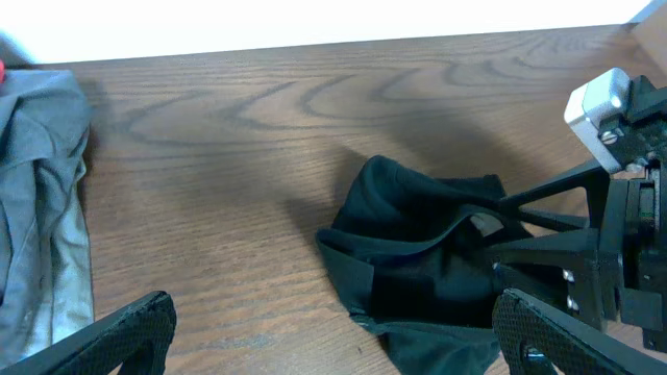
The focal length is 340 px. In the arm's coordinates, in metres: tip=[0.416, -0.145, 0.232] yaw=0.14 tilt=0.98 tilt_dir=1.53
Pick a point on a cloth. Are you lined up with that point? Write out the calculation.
Cloth: at (45, 109)
Where the gripper would land if it went straight down: (262, 350)
Offset right in the picture ≈ -0.192 m
Offset up in the picture ≈ 0.160 m
Picture right, in the arm's axes = (cos(yaw), sin(yaw)) = (cos(0.14), sin(0.14)) = (0.990, 0.140)
Picture up, in the arm's axes = (-sin(yaw), cos(yaw)) = (-0.140, 0.990)
Move = offset right × picture right + offset up × picture up = -0.192 × (0.990, 0.140) + 0.160 × (-0.140, 0.990) = (-0.212, 0.132) m
Goal = tip + move = (0.416, -0.145) + (-0.212, 0.132) = (0.204, -0.013) m
Distance to move = √((-0.212)² + 0.132²) = 0.250 m
Lined up (within 0.02 m)? 0.250 ≥ 0.02, so no
